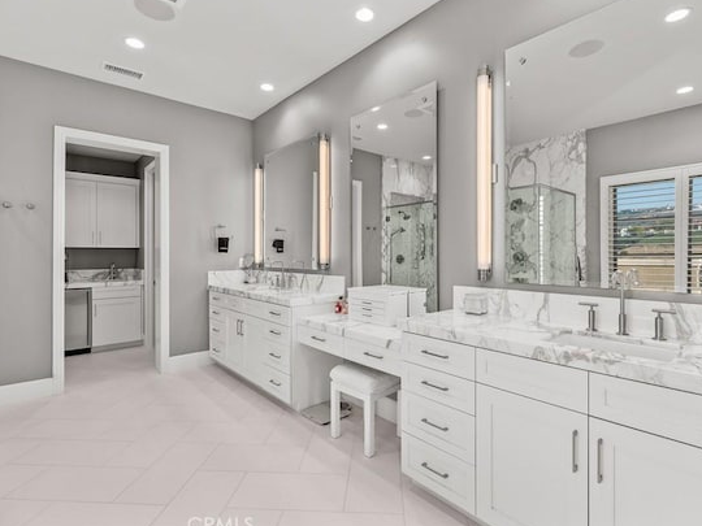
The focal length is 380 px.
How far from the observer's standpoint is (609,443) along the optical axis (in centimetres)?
126

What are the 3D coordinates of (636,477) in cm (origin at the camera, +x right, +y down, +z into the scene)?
(92, 69, 120)

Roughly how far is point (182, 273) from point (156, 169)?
1167 millimetres

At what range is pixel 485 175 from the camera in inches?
86.4

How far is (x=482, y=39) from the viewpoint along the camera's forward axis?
7.38 ft

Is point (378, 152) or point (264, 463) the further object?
point (378, 152)

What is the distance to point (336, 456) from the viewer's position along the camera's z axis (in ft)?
7.81

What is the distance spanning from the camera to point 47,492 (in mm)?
2066

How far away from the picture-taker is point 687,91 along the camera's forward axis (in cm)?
151

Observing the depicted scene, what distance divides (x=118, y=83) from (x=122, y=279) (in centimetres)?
297

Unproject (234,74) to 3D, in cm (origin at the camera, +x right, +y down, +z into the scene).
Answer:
(-108, -175, 355)

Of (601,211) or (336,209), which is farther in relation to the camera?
(336,209)

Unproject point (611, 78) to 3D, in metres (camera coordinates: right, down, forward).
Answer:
(1.20, -0.85, 1.71)

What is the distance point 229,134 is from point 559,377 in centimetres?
430

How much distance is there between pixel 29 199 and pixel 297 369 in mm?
2837

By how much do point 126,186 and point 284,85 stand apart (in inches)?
124

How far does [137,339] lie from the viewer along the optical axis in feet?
17.4

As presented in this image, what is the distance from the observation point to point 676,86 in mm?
1530

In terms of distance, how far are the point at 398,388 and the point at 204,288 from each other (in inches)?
110

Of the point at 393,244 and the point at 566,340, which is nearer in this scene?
the point at 566,340

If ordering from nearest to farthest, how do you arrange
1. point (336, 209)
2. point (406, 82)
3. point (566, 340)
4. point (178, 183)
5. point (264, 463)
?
point (566, 340)
point (264, 463)
point (406, 82)
point (336, 209)
point (178, 183)

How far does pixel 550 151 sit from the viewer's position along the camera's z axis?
1950 mm

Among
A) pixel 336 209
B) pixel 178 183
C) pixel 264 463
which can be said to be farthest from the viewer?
pixel 178 183
